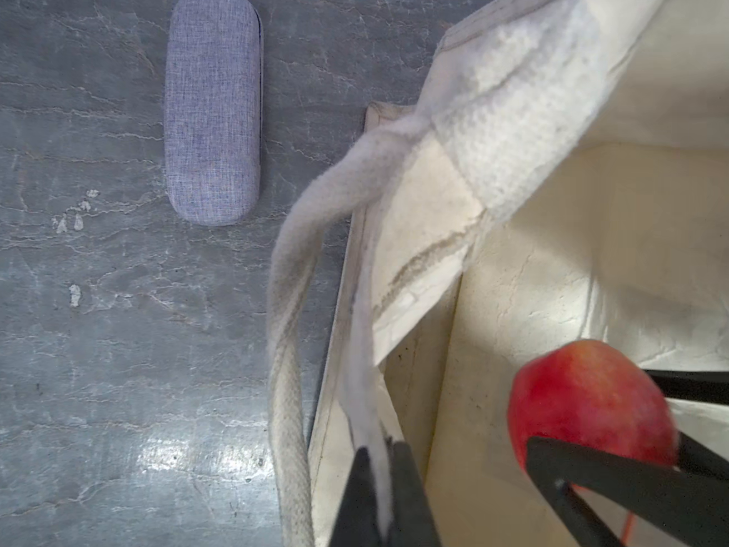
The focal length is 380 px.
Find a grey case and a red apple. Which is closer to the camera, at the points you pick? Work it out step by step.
Grey case: pixel (215, 26), depth ~ 26.2 cm
Red apple: pixel (585, 398), depth ~ 14.1 cm
Comparison: 14.1 < 26.2
Answer: red apple
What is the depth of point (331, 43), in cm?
32.0
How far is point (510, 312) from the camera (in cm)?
32.1
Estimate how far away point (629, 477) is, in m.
0.11
